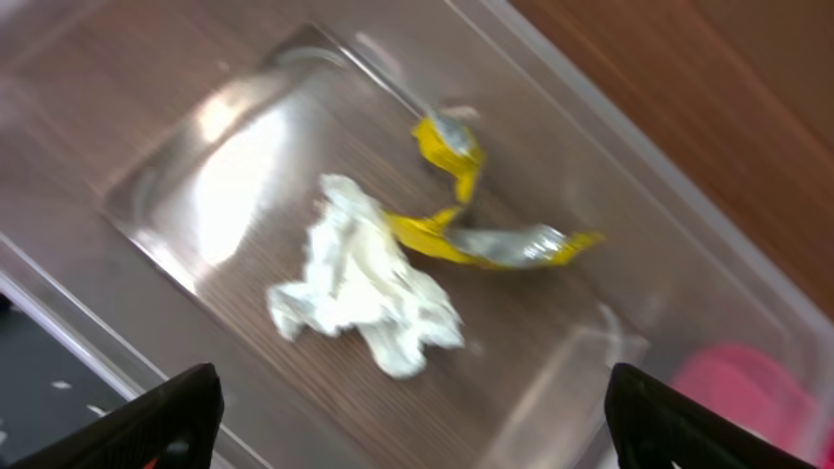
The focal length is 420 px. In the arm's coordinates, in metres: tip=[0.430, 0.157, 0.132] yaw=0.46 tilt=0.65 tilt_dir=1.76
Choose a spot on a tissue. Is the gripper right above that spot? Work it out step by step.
Tissue: pixel (362, 291)
Where the gripper would land: (364, 341)
Offset right in the image ≈ -0.004 m
Offset up in the image ≈ 0.025 m
Image right, in the arm's axes = (cos(yaw), sin(yaw)) = (cos(0.46), sin(0.46)) = (0.896, 0.444)
Image up, in the arm's axes = (-sin(yaw), cos(yaw)) = (-0.444, 0.896)
Move = offset right · image right + offset up · image up = -0.004 · (0.896, 0.444) + 0.025 · (-0.444, 0.896) = (-0.015, 0.021) m
Goal = tip + move = (0.430, 0.157) + (-0.015, 0.021) = (0.415, 0.178) m
Distance to move = √((-0.015)² + 0.021²) = 0.026 m
Lined up (within 0.02 m)? 0.026 ≥ 0.02, so no
